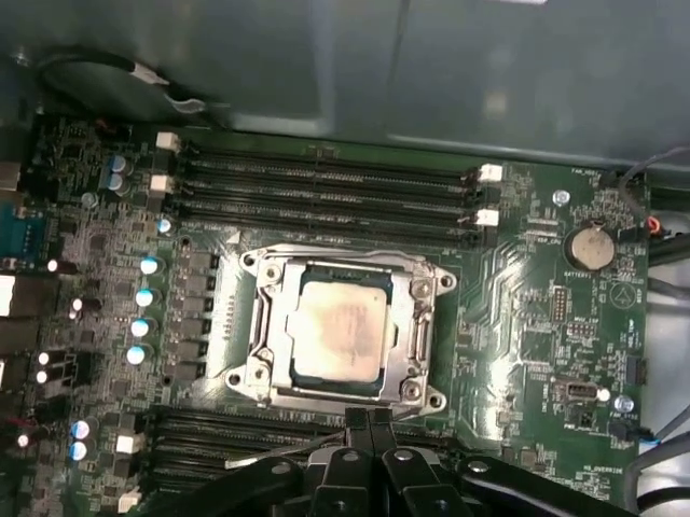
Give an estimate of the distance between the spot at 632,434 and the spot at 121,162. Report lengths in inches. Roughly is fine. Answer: 10in
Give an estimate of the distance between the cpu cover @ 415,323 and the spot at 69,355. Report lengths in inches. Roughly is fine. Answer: 6in
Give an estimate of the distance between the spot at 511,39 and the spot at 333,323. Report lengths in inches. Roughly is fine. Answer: 5in
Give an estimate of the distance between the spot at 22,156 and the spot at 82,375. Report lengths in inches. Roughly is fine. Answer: 4in
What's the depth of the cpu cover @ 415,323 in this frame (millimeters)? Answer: 195mm
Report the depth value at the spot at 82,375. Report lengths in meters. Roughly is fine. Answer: 0.20m
